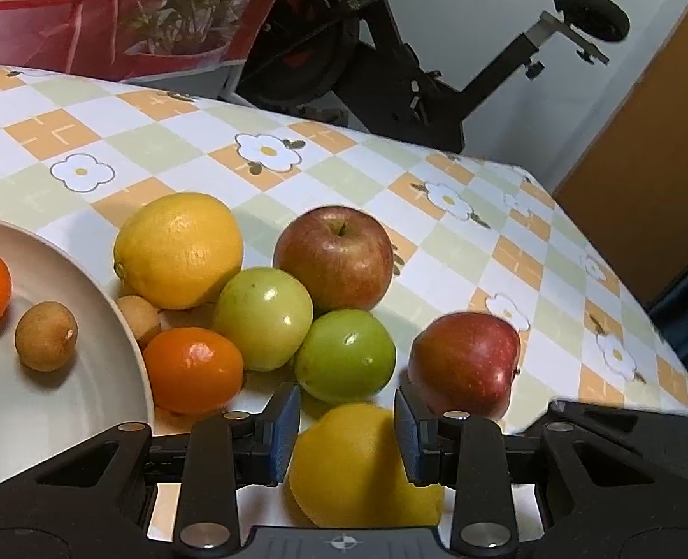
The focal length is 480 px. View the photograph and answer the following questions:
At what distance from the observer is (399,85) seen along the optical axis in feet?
3.827

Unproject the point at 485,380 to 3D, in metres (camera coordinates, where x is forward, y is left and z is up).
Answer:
(0.216, -0.067, -0.048)

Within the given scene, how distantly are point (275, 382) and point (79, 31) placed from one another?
82.1cm

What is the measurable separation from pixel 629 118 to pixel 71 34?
3.380ft

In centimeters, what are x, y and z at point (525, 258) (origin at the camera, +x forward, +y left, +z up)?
(43.5, -17.4, 2.0)

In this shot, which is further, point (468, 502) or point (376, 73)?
point (376, 73)

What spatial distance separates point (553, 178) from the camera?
137.8cm

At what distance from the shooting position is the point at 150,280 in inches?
7.70

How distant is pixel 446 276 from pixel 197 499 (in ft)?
0.990

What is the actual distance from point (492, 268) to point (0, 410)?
1.185 ft

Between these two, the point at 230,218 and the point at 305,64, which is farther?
the point at 305,64

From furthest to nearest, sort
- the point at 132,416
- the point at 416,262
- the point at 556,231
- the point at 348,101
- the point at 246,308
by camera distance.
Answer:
the point at 348,101 → the point at 556,231 → the point at 416,262 → the point at 246,308 → the point at 132,416

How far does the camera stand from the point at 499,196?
0.514 m

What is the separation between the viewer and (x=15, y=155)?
0.248 m

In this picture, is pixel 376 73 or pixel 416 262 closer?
pixel 416 262

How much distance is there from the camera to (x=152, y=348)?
0.587ft

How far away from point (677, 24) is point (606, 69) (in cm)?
58.7

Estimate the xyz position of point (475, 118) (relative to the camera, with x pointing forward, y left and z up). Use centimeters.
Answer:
(140.5, -41.3, 50.7)

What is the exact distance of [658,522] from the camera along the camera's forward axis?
5.3 cm

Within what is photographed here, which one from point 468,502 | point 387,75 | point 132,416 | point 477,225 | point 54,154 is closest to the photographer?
point 468,502

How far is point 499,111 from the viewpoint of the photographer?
1.360 m

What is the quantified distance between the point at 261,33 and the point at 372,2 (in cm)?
34.6

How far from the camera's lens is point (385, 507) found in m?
0.150
